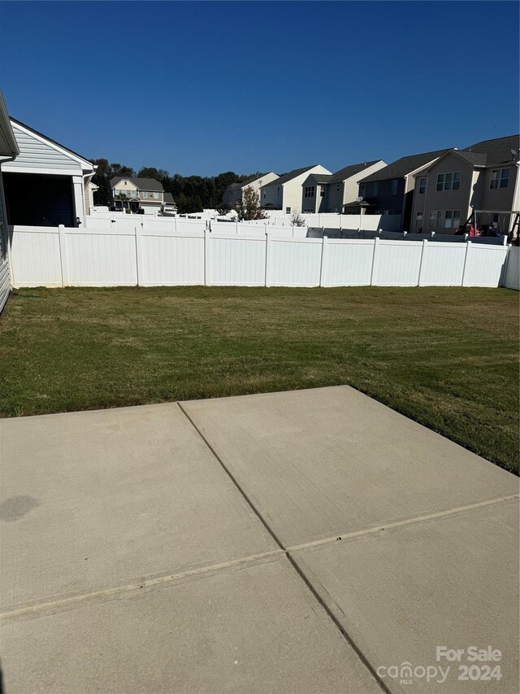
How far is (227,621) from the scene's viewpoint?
92.6 inches

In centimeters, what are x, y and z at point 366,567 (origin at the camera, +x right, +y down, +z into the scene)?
(60, 125, 278)

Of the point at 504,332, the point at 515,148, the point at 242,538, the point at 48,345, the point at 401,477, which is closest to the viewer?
the point at 242,538

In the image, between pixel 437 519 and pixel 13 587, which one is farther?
pixel 437 519

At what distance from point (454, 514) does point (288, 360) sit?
13.0 ft

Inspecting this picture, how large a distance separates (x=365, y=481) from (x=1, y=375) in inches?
174

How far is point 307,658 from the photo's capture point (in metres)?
2.18

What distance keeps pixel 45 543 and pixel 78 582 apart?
426 mm

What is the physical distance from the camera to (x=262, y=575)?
106 inches

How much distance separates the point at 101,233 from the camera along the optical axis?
13773 mm

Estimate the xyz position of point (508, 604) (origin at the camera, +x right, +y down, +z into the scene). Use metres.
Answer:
(1.29, 1.34, 2.55)

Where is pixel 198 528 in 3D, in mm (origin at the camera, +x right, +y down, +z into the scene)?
(-383, 1132, 3062)

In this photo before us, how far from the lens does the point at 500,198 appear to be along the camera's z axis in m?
35.9

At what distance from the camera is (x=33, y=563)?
268 centimetres

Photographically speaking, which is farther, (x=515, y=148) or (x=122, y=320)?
(x=515, y=148)

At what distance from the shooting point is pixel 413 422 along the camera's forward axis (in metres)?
4.93

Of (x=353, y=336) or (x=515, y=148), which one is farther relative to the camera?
(x=515, y=148)

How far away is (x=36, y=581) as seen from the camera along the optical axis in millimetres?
2551

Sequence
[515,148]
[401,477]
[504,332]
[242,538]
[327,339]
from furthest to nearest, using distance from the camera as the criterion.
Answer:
[515,148], [504,332], [327,339], [401,477], [242,538]

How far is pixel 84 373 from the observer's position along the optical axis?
599 cm

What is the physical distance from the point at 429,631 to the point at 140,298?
37.5 ft

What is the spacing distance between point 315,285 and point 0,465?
45.3 ft

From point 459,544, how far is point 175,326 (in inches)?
279
